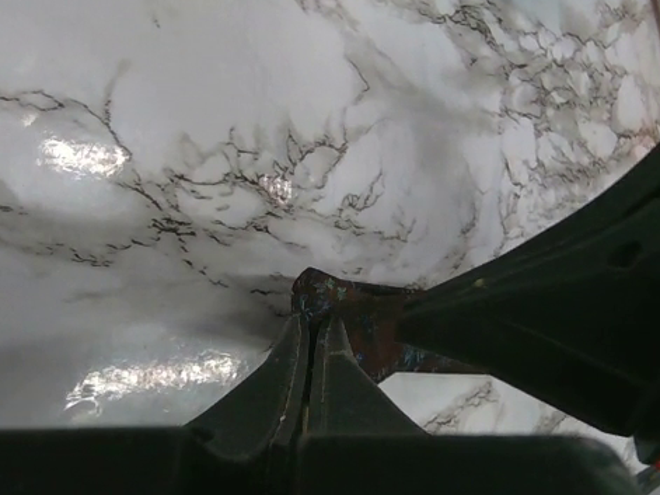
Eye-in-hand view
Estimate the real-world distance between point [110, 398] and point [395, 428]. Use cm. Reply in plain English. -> Measured in 3D, the distance from point [110, 398] to point [395, 428] is 11.2 centimeters.
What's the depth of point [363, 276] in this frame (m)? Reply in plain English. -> Point [363, 276] is at a depth of 0.232 meters.
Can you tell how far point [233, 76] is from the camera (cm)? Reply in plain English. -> Along the camera's viewing axis, point [233, 76] is 18.2 centimeters out.
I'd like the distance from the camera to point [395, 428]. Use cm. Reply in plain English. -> From the viewpoint of this photo, point [395, 428] is 7.7 centimeters away.
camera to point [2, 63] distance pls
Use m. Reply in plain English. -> The camera sees point [2, 63] at a depth of 0.136 meters.
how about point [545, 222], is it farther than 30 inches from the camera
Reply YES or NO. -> NO
